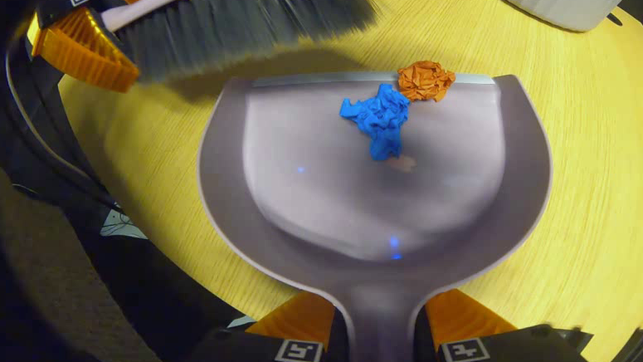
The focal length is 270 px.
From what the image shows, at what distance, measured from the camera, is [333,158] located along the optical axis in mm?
176

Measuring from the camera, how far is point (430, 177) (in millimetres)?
160

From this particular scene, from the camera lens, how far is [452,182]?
0.16 metres

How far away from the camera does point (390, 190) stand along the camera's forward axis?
0.540ft

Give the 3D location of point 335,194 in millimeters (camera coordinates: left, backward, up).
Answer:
(-9, -171, -10)

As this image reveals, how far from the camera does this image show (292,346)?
7.5 centimetres

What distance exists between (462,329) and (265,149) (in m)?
0.17

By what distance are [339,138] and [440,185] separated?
3.01 inches

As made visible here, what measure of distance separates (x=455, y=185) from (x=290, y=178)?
0.361 ft

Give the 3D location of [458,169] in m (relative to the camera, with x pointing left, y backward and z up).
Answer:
(-0.089, -0.157, 0.007)

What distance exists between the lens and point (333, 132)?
0.18 m

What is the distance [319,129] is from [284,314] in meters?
0.13

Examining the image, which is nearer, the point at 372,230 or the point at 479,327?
the point at 479,327

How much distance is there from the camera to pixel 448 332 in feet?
0.26

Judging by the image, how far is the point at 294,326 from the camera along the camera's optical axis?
97mm

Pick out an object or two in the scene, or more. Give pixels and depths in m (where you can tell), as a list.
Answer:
- yellow round table [610, 186]
- broom [245, 9]
- blue paper wad [378, 119]
- orange wad [426, 80]
- dustpan [344, 186]: 0.171 m

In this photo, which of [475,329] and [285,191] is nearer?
[475,329]
